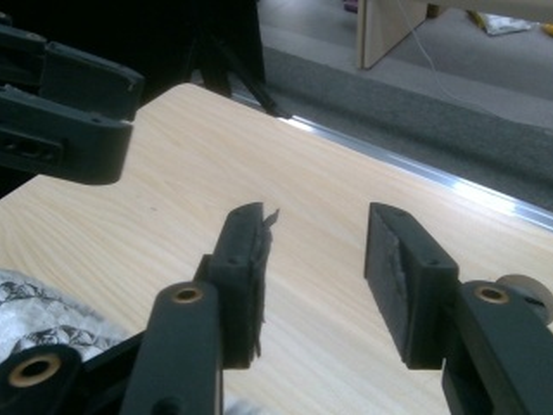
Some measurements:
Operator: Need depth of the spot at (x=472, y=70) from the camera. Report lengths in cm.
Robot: ~154 centimeters
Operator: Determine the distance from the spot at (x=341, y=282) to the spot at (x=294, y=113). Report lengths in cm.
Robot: ~127 centimeters
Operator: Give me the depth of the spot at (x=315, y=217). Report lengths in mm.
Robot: ~397 millimeters
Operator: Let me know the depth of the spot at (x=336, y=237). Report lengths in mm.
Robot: ~377 millimeters
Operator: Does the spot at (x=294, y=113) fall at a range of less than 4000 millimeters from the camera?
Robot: yes
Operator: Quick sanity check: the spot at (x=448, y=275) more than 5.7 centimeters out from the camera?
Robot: yes
